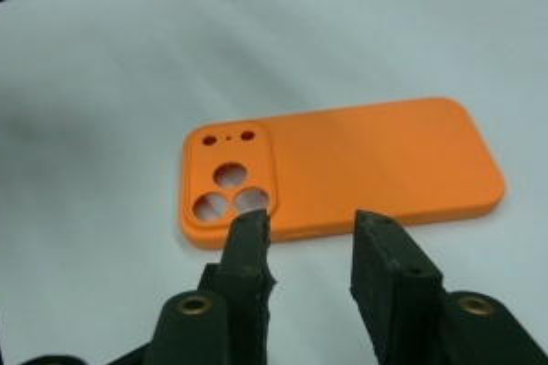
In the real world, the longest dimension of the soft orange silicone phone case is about 0.149m.
